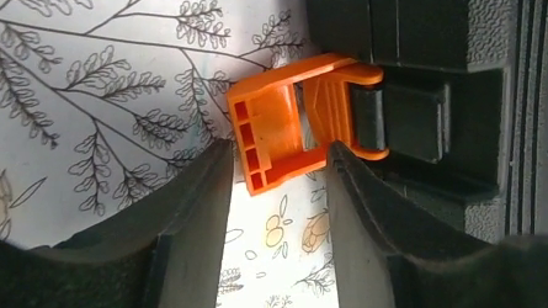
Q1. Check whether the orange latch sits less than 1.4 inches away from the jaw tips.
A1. Yes

